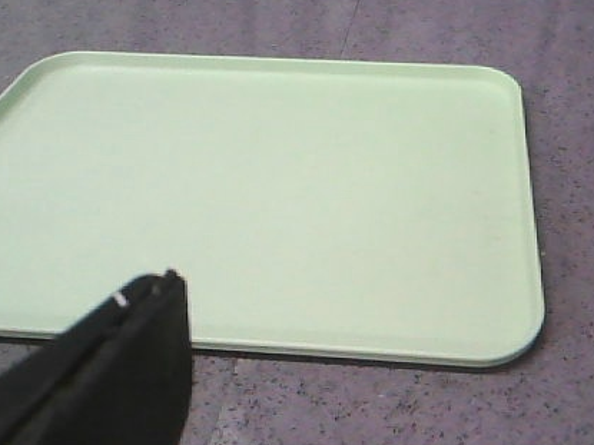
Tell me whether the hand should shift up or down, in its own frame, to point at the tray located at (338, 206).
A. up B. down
B
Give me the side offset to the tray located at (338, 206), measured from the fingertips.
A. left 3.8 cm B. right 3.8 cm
A
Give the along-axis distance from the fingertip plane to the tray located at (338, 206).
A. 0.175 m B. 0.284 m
B
